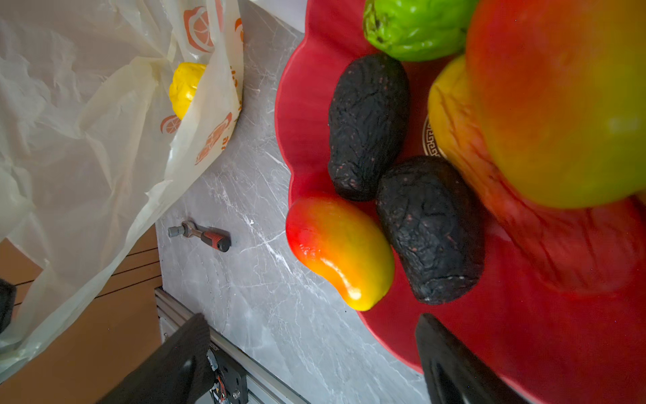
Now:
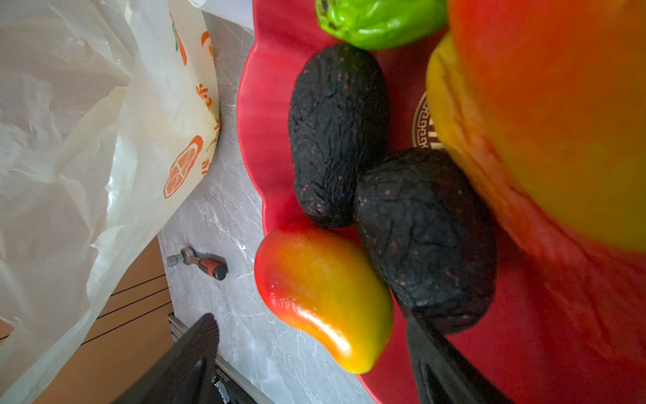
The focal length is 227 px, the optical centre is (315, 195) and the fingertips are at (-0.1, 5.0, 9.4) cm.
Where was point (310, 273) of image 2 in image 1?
[336, 229]
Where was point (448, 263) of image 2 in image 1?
[449, 228]
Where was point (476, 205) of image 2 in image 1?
[468, 192]
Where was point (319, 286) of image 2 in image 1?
[342, 240]
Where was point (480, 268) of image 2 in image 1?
[472, 238]
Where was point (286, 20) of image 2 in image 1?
[331, 25]
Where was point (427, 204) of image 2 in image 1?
[435, 185]
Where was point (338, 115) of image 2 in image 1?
[377, 110]
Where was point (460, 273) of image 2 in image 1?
[457, 238]
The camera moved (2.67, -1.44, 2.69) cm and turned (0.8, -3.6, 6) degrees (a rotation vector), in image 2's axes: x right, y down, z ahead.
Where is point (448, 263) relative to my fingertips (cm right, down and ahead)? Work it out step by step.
Same point in image 1: (449, 228)
Lens distortion: small
With the camera's turn undone = (449, 228) rotated by (-0.8, 3.6, -6) degrees = (472, 217)
Shift in y = 217 − 263 = -46 px
Pixels from centre = 217 − 195 = 22 px
Depth = (focal length × move down − pixels from centre × move ahead) ÷ shift = (227 × (-1.44) − 22 × 2.69) ÷ (-46) = (-326.88 − 59.18) ÷ (-46) = -386.06 ÷ (-46) = 8.4 cm
Right of the camera ≈ 4.9 cm
Down from the camera ≈ 2.3 cm
Offset = (right, down, depth) − fingertips = (4.9, 2.3, 8.4) − (-0.1, 5.0, 9.4) = (5.0, -2.7, -1.0) cm
Between the fingers? no
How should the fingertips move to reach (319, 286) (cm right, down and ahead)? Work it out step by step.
Same point in image 1: (342, 240)
Lens distortion: small
With the camera's turn undone = (342, 240) rotated by (-0.8, 3.6, -6) degrees = (361, 240)
Shift in y = 240 − 286 = -46 px
Pixels from centre = 240 − 195 = 45 px
Depth = (focal length × move down − pixels from centre × move ahead) ÷ shift = (227 × (-1.44) − 45 × 2.69) ÷ (-46) = (-326.88 − 121.05) ÷ (-46) = -447.93 ÷ (-46) = 9.7 cm
Right of the camera ≈ 0.2 cm
Down from the camera ≈ 3.7 cm
Offset = (right, down, depth) − fingertips = (0.2, 3.7, 9.7) − (-0.1, 5.0, 9.4) = (0.3, -1.3, 0.3) cm
Between the fingers? maybe
